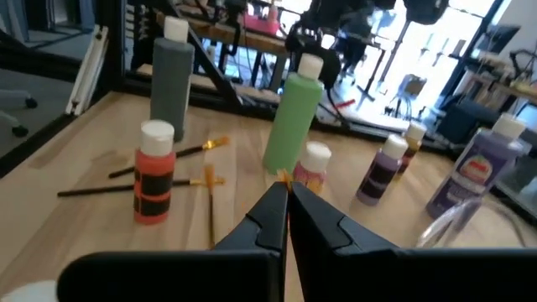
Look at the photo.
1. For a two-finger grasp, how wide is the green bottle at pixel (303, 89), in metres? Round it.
About 0.05 m.
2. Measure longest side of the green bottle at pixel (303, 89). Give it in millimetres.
Roughly 156 mm.
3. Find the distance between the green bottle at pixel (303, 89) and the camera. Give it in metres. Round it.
Depth: 0.33 m.
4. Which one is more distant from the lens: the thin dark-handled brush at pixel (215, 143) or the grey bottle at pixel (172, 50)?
The thin dark-handled brush is more distant.
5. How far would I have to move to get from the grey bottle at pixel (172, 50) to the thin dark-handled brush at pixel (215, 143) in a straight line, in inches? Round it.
Just about 6 in.
